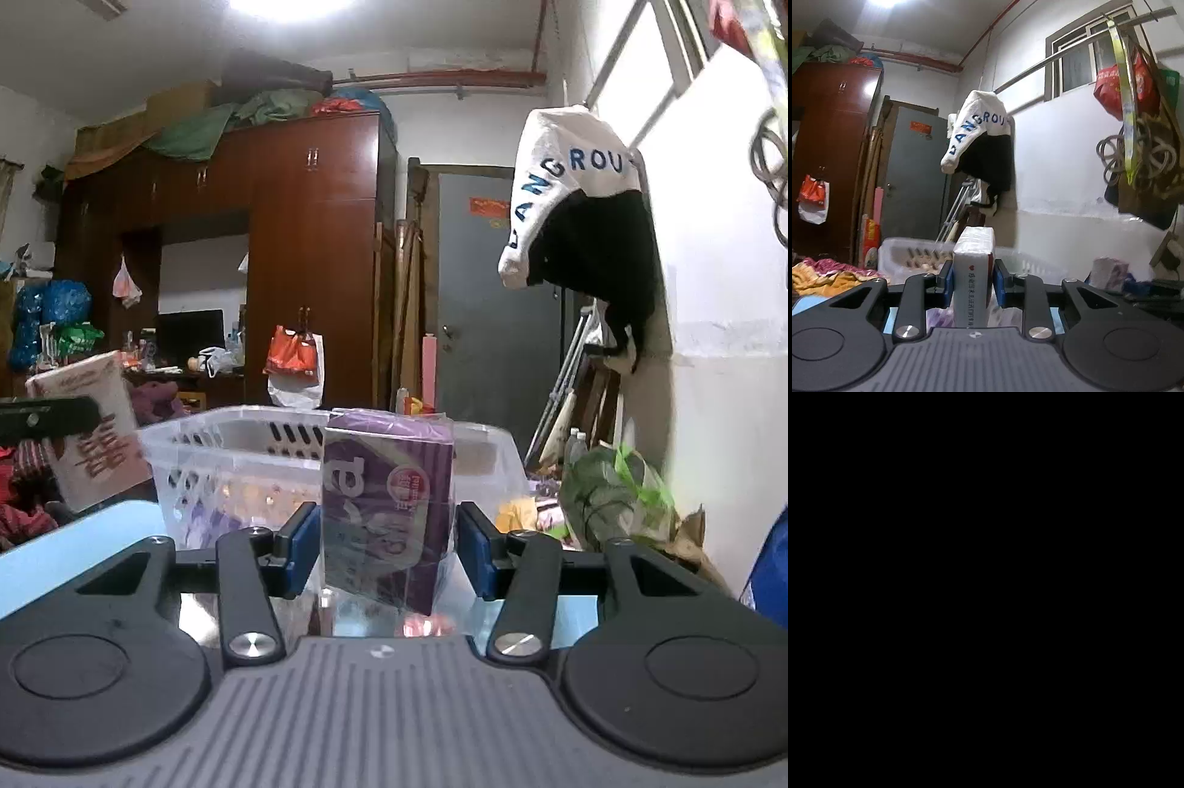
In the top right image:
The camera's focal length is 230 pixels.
**is the camera less than 30 cm away from the white tissue pack at (x=973, y=271)
Format: JSON**
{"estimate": true}

**is the camera less than 85 cm away from the white plastic basket at (x=900, y=256)
Format: JSON**
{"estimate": true}

**is the camera less than 200 cm away from the white wall at (x=1063, y=180)
Format: JSON**
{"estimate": true}

**is the camera less than 40 cm away from the purple pack at (x=1107, y=271)
Format: JSON**
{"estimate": true}

**is the camera less than 100 cm away from point (x=864, y=232)
Format: JSON**
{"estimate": false}

